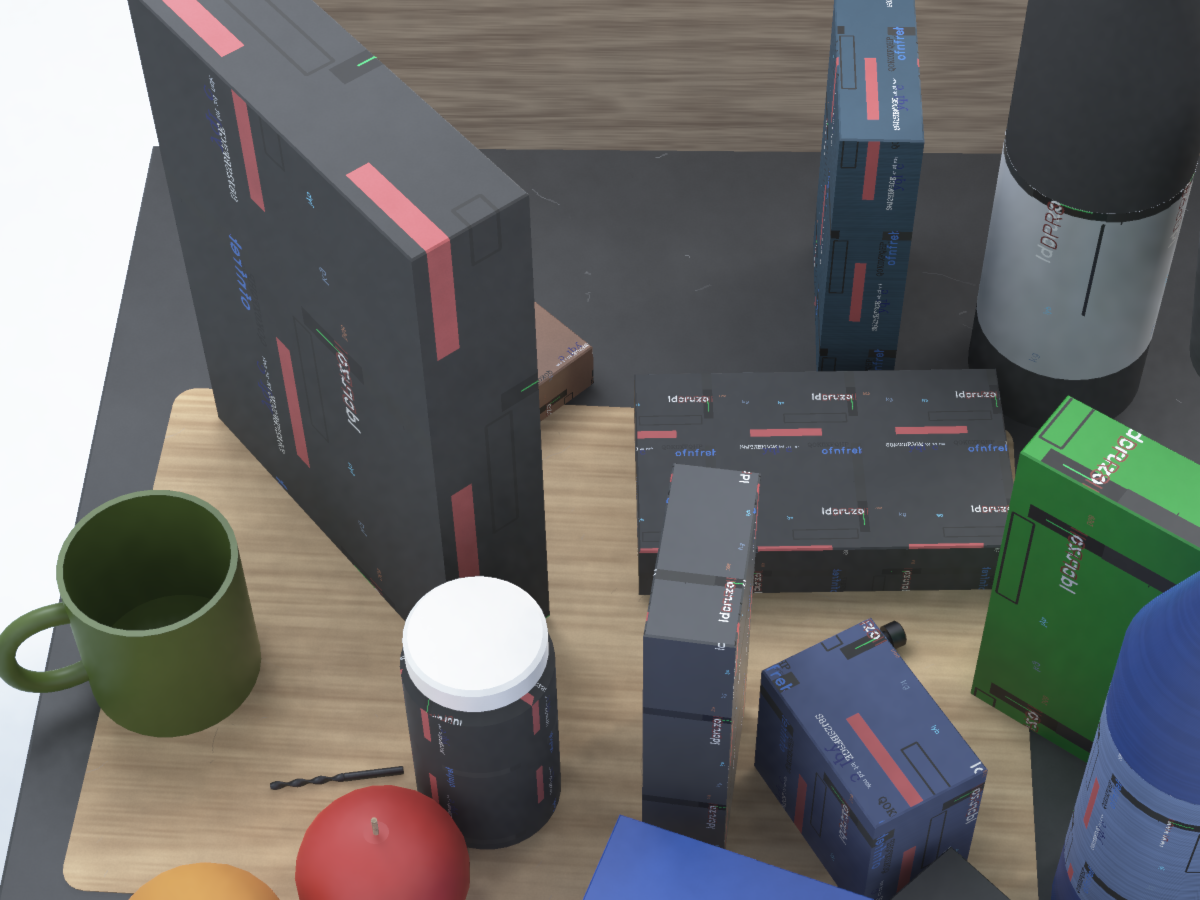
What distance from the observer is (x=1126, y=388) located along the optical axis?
3.806 ft

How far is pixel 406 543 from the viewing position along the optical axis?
103.7cm

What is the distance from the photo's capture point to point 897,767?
0.957m

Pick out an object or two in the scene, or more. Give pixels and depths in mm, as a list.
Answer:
- box (865,762): 958 mm

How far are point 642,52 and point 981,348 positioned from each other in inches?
15.64

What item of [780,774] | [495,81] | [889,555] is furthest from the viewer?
[495,81]

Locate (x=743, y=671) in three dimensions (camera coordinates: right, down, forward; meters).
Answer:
(0.061, 0.094, 0.994)

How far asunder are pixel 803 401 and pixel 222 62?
349 mm

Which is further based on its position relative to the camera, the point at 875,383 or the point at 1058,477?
the point at 875,383

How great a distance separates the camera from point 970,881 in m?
0.965

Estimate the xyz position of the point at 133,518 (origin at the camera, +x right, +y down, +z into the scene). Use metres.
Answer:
(-0.211, 0.031, 1.056)

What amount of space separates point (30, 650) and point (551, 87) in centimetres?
69.6

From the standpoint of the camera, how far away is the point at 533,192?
1.279m

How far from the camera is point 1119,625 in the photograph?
38.01 inches

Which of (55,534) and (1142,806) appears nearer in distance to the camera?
(1142,806)

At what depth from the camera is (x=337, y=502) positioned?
3.574 feet

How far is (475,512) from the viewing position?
100.0cm

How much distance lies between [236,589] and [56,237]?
3.996 feet
